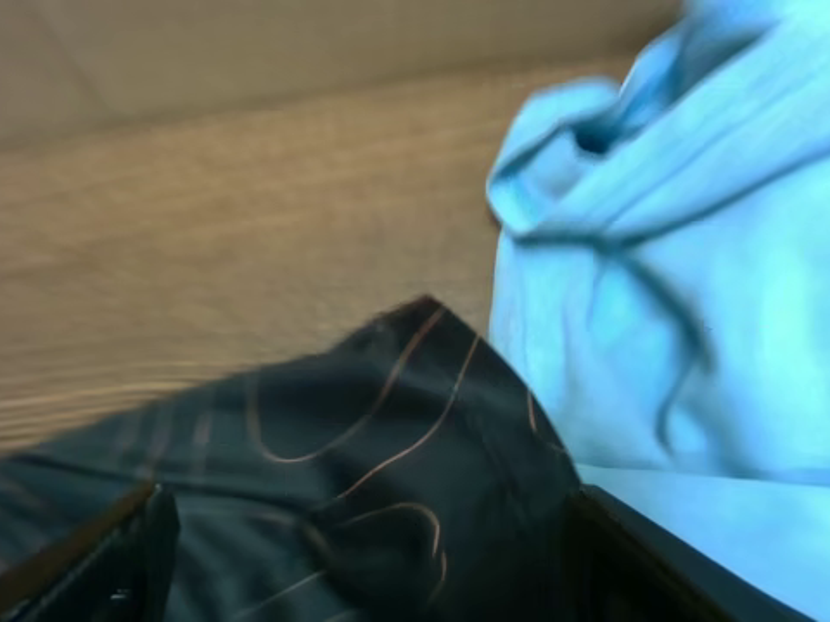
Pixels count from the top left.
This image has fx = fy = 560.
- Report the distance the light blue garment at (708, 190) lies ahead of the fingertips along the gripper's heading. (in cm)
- About 7.5 cm.
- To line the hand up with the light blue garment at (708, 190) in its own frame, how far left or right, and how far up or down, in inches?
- It's 3.5 in to the right and 1.5 in up in the gripper's frame.
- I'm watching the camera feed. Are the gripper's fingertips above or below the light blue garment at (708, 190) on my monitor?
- The gripper's fingertips appear below the light blue garment at (708, 190) in the 2D image.
